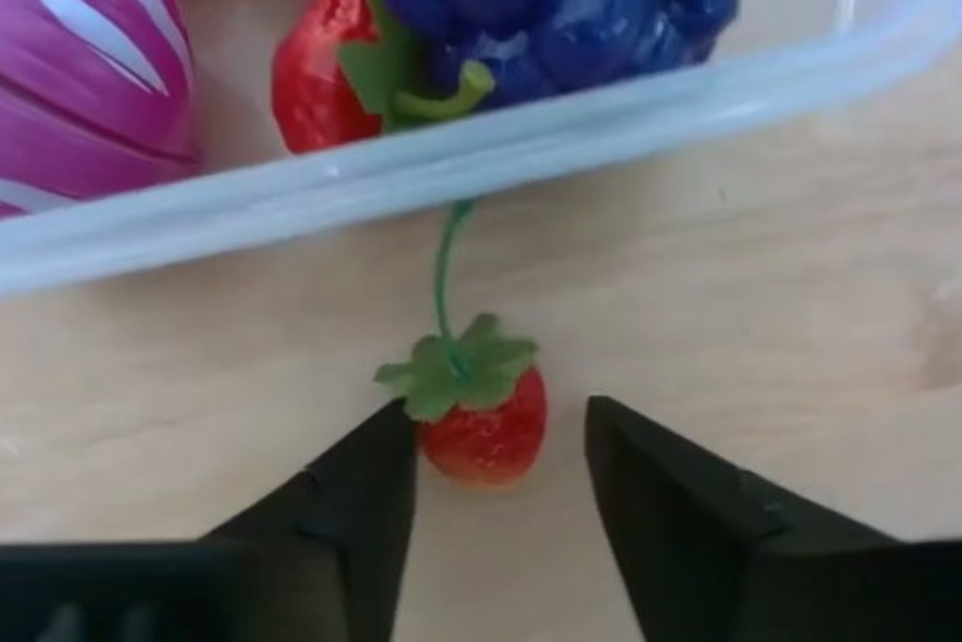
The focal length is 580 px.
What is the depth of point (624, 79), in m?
0.08
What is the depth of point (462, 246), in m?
0.12
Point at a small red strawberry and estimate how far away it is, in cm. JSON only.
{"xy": [467, 384], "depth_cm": 10.2}
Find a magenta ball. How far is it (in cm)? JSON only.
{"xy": [34, 104], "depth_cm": 7.7}
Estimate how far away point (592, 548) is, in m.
0.11
